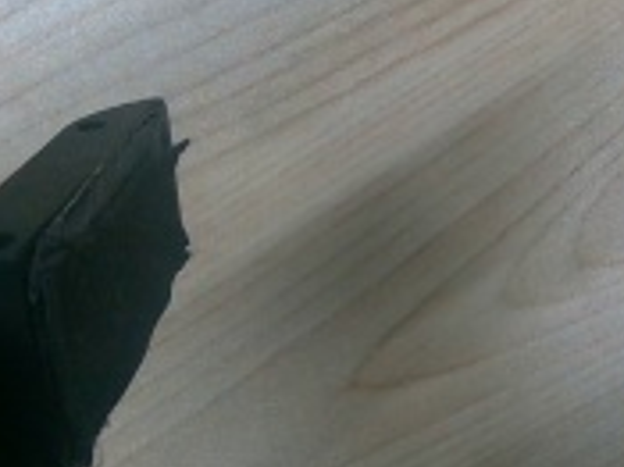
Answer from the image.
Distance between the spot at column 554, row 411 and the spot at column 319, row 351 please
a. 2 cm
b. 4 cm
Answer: b
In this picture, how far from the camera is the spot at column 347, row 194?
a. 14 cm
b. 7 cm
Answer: a
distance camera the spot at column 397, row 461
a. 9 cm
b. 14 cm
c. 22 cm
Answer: b
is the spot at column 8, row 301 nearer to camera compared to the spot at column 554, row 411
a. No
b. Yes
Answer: b
